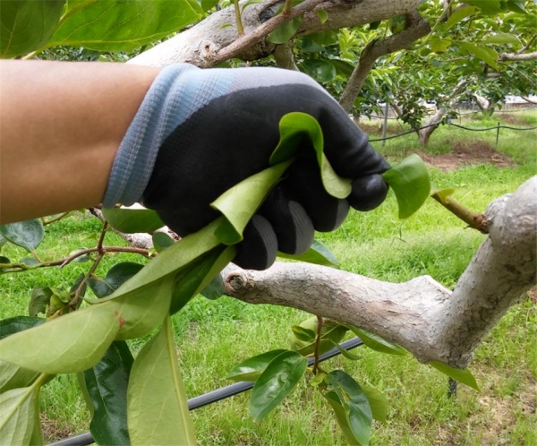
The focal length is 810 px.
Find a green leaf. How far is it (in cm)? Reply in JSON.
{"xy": [110, 395], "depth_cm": 59.5}
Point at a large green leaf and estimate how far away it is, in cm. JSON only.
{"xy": [314, 134], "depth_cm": 48.7}
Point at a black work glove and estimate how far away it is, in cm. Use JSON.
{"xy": [238, 147], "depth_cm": 53.0}
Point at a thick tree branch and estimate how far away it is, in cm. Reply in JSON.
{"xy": [418, 297], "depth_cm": 63.7}
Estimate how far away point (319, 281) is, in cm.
67.0
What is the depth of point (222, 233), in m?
0.508
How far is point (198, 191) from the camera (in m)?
0.543
